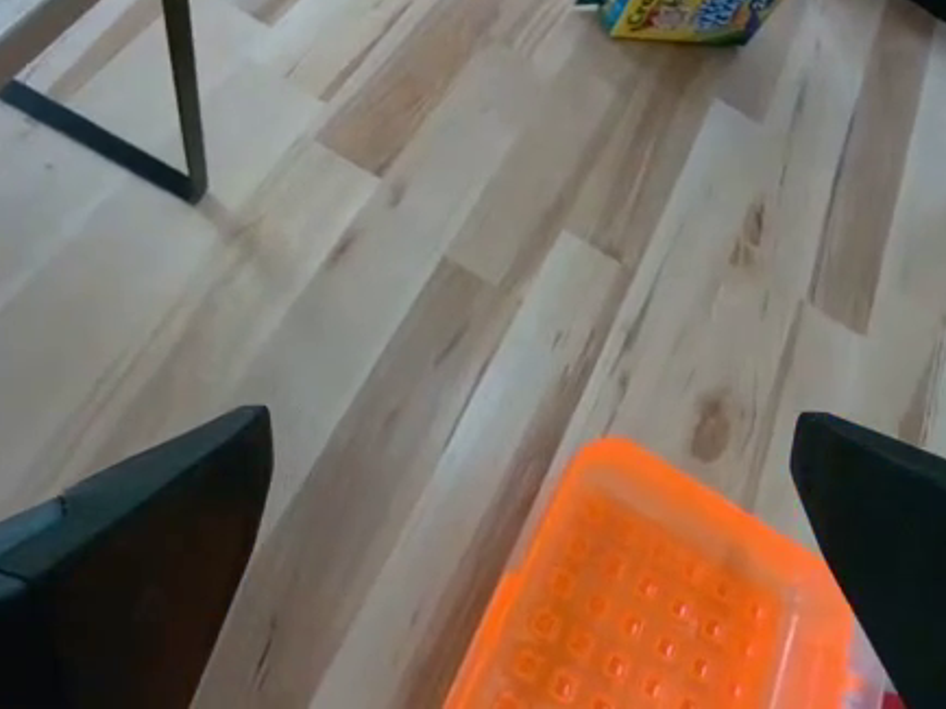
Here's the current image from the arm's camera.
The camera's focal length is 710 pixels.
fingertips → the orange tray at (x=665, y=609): 22 cm
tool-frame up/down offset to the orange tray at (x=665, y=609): 16 cm down
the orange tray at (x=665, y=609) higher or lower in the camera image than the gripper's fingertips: lower
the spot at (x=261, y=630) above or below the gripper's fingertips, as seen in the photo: below
